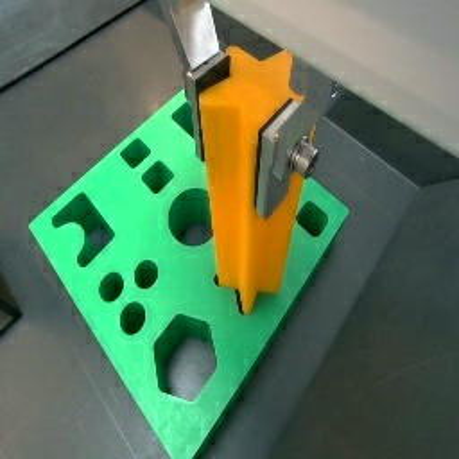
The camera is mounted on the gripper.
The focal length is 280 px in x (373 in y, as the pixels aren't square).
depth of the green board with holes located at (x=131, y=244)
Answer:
Approximately 26.9 cm
